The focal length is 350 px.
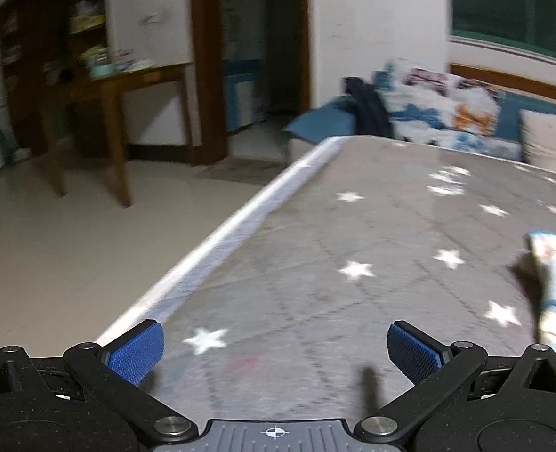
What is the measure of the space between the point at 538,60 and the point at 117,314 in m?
2.852

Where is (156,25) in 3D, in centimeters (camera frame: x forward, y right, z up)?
(220.6, -89.9, 150.2)

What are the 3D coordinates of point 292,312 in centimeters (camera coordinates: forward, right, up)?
(21.2, 0.9, -5.3)

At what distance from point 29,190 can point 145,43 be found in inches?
61.13

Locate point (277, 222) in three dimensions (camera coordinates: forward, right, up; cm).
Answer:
(31.8, 0.0, 0.3)

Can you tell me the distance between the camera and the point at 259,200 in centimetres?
37.0

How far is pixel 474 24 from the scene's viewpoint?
196.7 cm

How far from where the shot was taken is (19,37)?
9.279ft

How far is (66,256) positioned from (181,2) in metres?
1.840

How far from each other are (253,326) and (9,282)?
5.711 ft

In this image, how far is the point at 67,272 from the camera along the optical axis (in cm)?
141.8

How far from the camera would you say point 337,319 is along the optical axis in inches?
8.04

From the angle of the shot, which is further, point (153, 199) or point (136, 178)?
point (136, 178)

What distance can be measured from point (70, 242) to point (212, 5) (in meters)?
1.853

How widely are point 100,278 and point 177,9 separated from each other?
1.905 m

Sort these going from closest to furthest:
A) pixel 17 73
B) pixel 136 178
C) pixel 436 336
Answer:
pixel 436 336, pixel 136 178, pixel 17 73

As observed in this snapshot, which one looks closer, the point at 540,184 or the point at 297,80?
the point at 540,184

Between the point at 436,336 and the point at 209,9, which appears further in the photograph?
the point at 209,9

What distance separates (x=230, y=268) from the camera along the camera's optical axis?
0.844ft

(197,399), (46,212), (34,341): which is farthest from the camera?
(46,212)

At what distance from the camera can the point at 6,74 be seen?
307.6 centimetres

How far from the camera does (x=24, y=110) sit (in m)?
3.257

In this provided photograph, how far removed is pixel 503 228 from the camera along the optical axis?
29.4 centimetres
